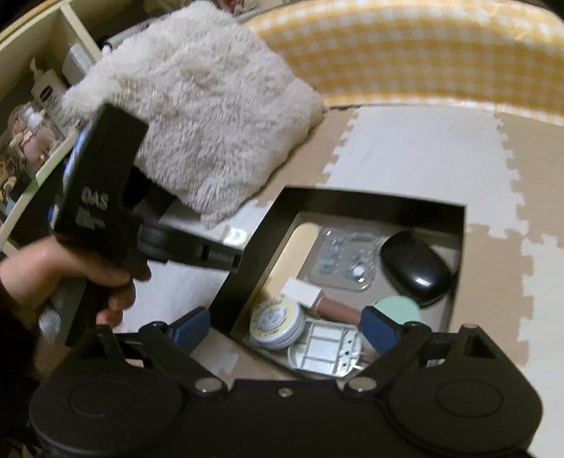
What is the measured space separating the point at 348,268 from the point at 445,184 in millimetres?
175

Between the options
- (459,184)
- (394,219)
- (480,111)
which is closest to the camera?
(394,219)

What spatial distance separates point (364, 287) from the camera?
0.255 m

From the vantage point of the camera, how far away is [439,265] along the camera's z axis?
0.212 meters

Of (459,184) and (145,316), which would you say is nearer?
(459,184)

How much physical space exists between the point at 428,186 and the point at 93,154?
1.137ft

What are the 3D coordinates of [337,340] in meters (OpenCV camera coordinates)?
(0.045, 0.086, 0.222)

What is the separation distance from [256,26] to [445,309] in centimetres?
57.2

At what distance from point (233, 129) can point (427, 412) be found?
39.9cm

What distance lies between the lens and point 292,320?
22.3 cm

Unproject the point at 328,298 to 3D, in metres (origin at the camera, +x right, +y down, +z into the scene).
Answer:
(0.039, 0.051, 0.245)

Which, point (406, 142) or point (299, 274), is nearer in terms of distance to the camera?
point (299, 274)

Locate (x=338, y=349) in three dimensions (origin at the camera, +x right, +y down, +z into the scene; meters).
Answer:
(0.046, 0.093, 0.218)

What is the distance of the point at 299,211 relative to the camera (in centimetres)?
32.6

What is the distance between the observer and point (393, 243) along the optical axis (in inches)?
9.69

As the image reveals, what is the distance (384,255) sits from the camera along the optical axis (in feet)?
0.802

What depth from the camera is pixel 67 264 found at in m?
0.109

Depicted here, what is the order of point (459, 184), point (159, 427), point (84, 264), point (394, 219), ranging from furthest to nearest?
point (459, 184)
point (394, 219)
point (84, 264)
point (159, 427)

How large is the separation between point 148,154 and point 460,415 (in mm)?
413

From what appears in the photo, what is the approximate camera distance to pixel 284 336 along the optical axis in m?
0.217

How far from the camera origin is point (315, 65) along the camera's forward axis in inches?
17.20

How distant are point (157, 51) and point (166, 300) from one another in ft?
1.279

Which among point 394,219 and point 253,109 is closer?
point 394,219
